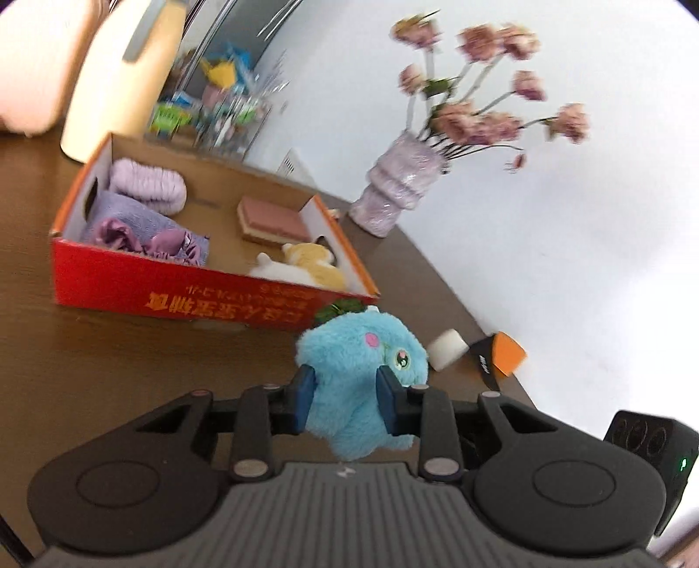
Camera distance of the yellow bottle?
Depth: 0.266 m.
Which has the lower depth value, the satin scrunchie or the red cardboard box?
The nearer one is the red cardboard box.
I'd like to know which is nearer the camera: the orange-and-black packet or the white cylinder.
The white cylinder, by the look of it.
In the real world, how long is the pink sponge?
My estimate is 0.111 m.
